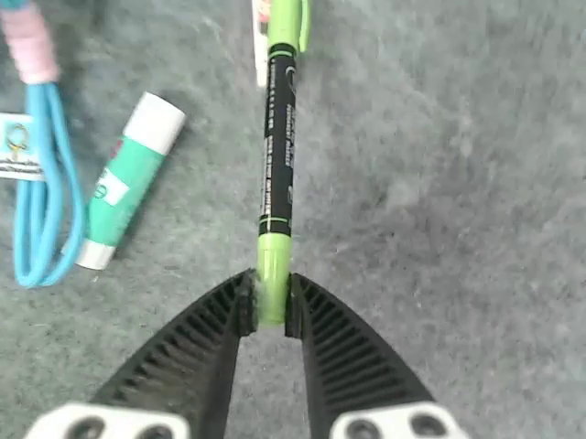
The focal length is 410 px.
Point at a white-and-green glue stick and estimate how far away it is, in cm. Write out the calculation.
Location: (156, 123)
Edge pixels: (79, 264), (167, 102)
Apparent span = √((167 − 79)² + (264 − 102)²) = 184 px
Physical span ≈ 8.6 cm
Distance from the camera = focal length × physical span ÷ apparent span = 410 × 8.6 ÷ 184 = 19.2 cm
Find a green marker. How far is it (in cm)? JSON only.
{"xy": [289, 22], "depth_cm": 15.0}
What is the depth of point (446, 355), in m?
0.223
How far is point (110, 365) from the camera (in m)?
0.207
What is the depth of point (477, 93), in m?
0.219
